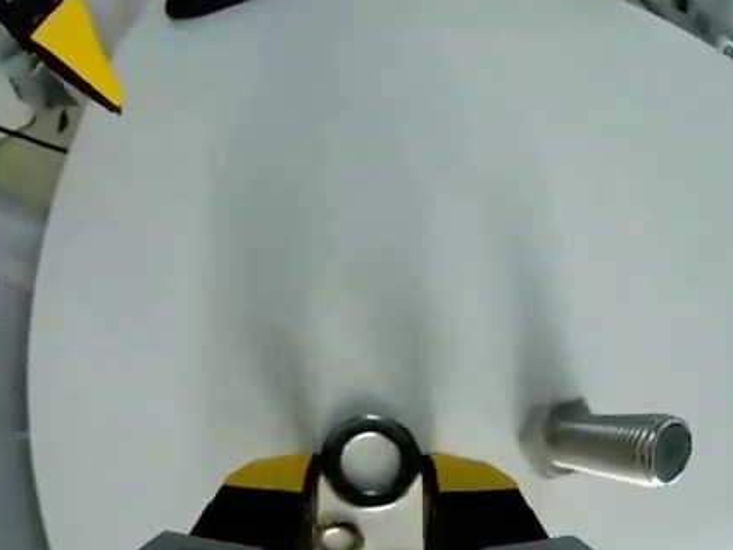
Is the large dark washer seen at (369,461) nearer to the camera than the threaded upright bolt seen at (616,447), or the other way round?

the threaded upright bolt

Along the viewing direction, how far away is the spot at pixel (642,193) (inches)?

about 6.3 in

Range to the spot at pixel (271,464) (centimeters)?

about 8.8 cm

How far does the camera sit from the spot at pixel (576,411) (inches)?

about 4.9 in

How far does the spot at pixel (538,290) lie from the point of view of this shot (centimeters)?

about 14.1 cm

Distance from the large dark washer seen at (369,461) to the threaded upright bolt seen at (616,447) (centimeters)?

about 8.3 cm

